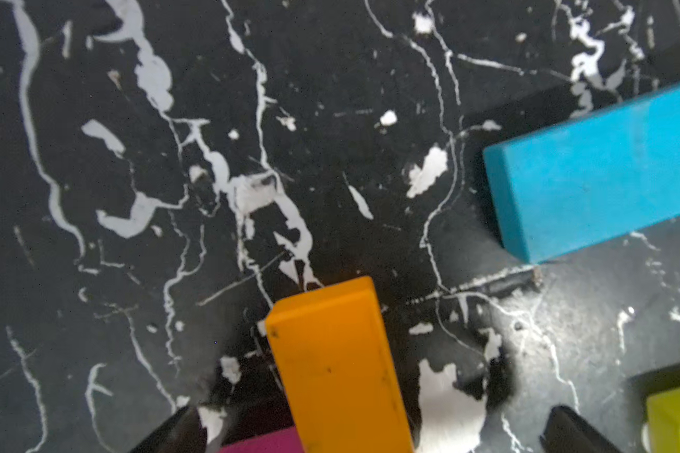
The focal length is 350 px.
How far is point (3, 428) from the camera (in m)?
0.100
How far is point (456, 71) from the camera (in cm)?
9.3
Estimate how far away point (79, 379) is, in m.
0.099
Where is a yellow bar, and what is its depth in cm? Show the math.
Position in the image: (325, 325)
Edges: (300, 436), (404, 411)
Apparent size = √((404 − 300)² + (436 − 411)²) = 107 px
Actual size ≈ 2.8 cm
Depth = focal length × actual size / apparent size = 350 × 2.8 / 107 = 9.2 cm
